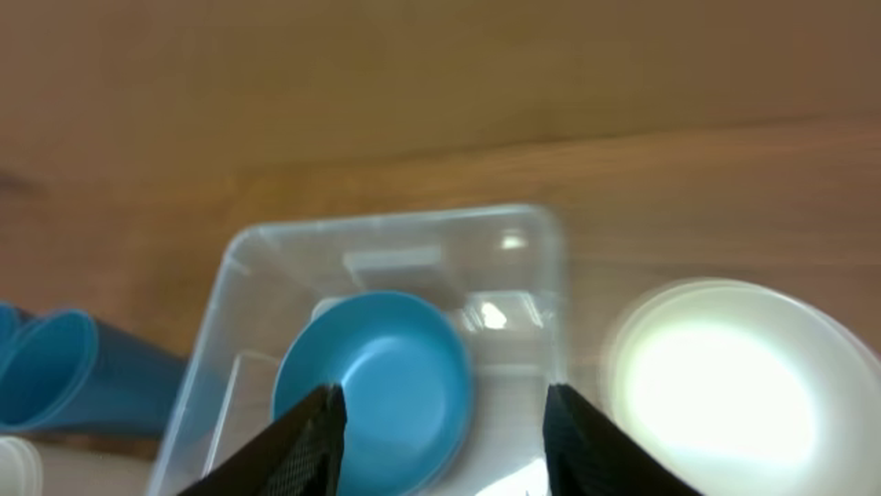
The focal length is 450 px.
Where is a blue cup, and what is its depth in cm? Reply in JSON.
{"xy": [90, 380], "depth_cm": 32.5}
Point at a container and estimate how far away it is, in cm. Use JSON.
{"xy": [472, 259], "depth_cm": 40.0}
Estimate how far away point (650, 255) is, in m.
0.428
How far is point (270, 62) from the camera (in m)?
0.471
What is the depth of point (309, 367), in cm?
40.7
